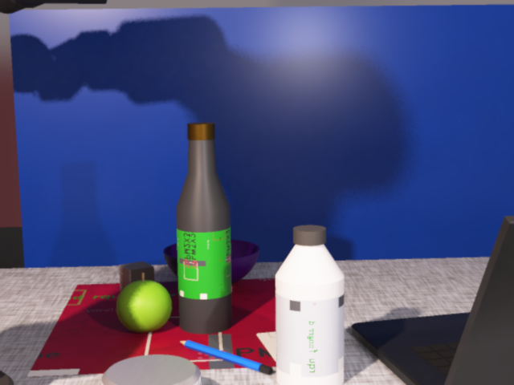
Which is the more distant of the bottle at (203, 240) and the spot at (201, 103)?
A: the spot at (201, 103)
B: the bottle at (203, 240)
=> A: the spot at (201, 103)
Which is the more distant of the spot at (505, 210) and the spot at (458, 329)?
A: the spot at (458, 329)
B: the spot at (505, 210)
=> B: the spot at (505, 210)
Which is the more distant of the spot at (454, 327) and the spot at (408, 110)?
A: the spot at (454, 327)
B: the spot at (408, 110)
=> B: the spot at (408, 110)
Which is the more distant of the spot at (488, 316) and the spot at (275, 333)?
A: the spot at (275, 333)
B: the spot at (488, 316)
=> A: the spot at (275, 333)
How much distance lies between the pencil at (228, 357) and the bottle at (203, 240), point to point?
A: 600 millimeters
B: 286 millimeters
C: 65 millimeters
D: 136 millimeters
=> D: 136 millimeters
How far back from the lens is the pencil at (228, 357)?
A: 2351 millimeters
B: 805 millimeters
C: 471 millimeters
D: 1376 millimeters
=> B: 805 millimeters
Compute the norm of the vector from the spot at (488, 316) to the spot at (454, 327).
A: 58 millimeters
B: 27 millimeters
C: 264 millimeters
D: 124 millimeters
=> C: 264 millimeters
